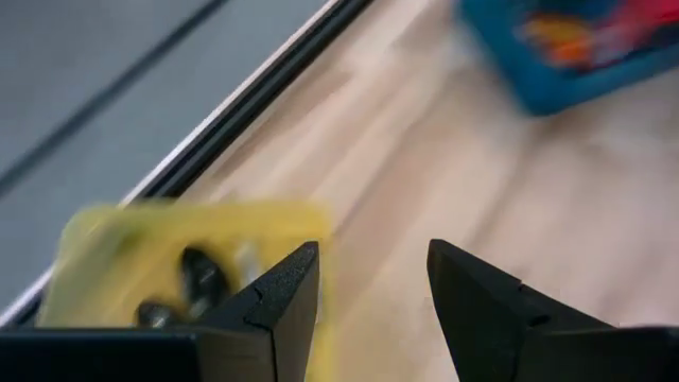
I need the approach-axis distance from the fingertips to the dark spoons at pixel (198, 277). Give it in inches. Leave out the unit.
5.2
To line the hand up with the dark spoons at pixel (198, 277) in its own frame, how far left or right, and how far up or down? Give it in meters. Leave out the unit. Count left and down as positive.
[+0.123, +0.097]
